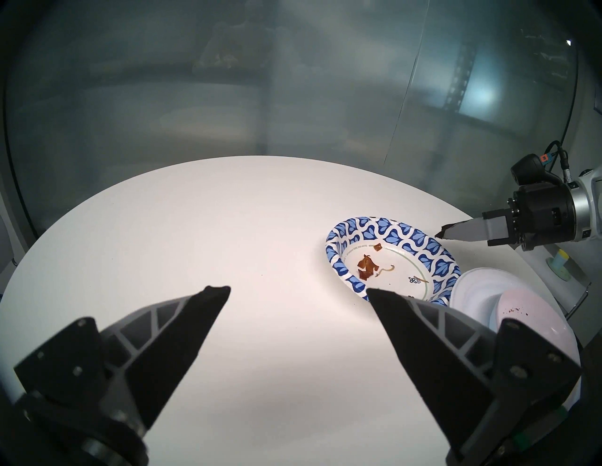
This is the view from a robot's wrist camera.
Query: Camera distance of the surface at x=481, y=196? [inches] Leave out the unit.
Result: 43.1
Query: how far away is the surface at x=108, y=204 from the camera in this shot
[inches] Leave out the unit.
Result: 14.3
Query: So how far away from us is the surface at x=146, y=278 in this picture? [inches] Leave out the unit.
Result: 10.2
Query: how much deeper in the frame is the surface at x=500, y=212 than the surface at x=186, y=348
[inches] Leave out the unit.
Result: 6.7
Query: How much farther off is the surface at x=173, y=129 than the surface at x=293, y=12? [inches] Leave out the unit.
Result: 4.9
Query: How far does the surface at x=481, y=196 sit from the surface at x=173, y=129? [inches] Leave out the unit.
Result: 55.6
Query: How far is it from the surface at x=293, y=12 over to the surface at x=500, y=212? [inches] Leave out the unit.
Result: 26.2
